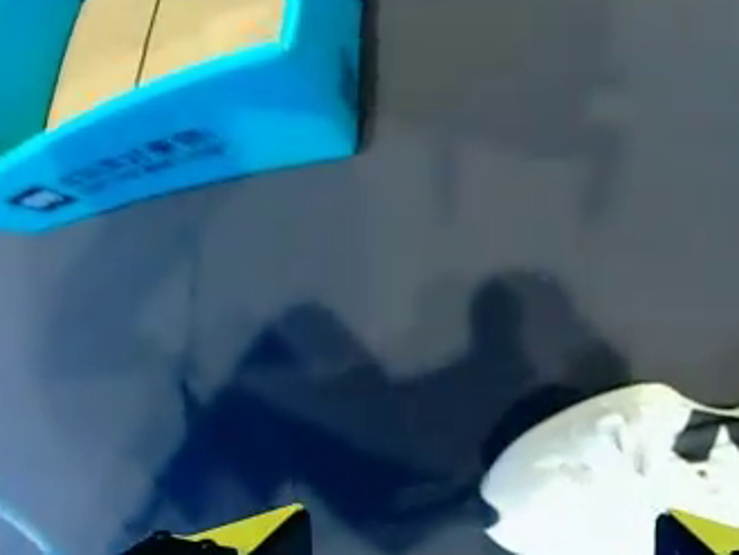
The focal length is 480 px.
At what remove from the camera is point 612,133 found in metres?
0.296

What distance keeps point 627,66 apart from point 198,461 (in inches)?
17.66

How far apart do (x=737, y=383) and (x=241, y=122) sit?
373 mm

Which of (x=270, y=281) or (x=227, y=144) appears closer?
(x=227, y=144)

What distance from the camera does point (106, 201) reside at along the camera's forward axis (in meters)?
0.358

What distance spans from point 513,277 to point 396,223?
87mm

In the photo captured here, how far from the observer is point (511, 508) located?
23.3cm

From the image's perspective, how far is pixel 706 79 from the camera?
28.2 centimetres

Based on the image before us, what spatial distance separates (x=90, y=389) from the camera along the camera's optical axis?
0.374m

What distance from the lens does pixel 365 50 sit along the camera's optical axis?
34.2cm

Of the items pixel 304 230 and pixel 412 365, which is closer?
pixel 412 365

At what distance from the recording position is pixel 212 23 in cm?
37.8

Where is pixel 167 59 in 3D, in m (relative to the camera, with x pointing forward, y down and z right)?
(0.385, -0.203, -0.199)

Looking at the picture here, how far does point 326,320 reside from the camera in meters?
0.327

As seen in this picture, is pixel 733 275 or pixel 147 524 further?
pixel 147 524

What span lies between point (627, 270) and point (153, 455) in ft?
1.292

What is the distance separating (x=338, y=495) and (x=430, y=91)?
29.7 cm

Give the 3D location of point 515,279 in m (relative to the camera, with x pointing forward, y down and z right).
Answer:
(0.301, 0.001, 0.095)

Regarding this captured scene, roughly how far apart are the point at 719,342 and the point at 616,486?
0.471 feet

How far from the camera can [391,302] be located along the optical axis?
0.318 meters

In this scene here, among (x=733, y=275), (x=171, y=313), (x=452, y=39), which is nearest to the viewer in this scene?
(x=733, y=275)

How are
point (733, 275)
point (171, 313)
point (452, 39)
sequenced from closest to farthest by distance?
point (733, 275)
point (452, 39)
point (171, 313)

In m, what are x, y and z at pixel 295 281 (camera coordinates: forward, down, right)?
(0.335, 0.002, -0.053)
